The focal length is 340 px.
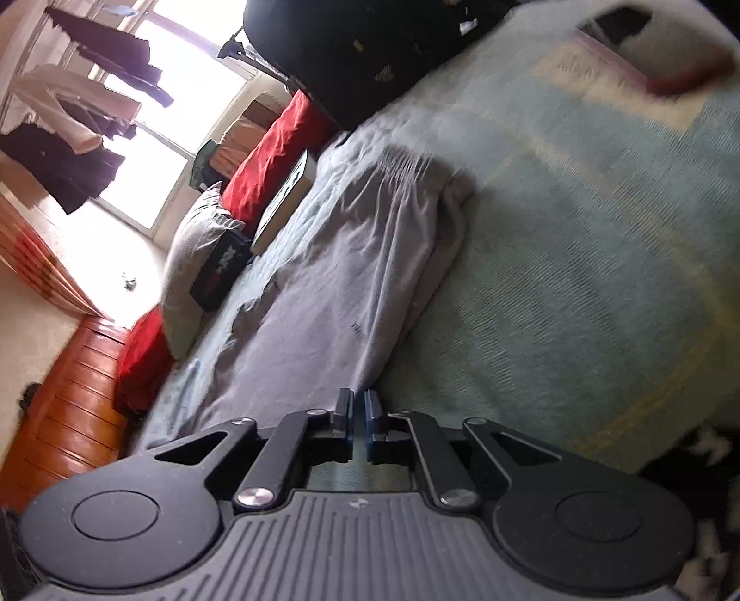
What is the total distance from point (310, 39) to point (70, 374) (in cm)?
173.9

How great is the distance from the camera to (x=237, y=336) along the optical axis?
1.196 feet

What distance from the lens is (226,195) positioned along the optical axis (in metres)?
1.077

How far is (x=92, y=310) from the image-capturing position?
156.1 centimetres

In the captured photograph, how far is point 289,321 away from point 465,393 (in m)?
0.174

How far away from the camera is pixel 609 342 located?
0.090m

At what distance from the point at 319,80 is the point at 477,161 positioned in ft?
1.730

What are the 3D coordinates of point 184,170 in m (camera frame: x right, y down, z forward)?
(-1.349, -1.139, 2.238)

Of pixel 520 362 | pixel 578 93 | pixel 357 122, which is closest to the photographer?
pixel 520 362

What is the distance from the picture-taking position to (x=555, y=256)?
118 mm

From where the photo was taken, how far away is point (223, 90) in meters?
1.982

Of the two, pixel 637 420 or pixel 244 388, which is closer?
pixel 637 420

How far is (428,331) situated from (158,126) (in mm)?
2861

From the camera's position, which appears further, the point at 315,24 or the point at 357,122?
the point at 357,122

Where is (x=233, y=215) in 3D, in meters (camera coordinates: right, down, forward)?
(-0.363, -0.298, 0.916)

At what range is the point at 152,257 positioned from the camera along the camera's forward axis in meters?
2.420

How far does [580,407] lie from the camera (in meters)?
0.091

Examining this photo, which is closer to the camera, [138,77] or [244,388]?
[244,388]

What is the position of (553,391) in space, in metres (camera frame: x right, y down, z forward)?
(0.064, 0.024, 0.099)

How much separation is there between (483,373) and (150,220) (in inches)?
121.81

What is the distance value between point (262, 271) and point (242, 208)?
19.22 inches

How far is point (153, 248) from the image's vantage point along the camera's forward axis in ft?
8.190

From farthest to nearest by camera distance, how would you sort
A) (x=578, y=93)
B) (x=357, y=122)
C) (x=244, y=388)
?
(x=357, y=122) > (x=244, y=388) > (x=578, y=93)
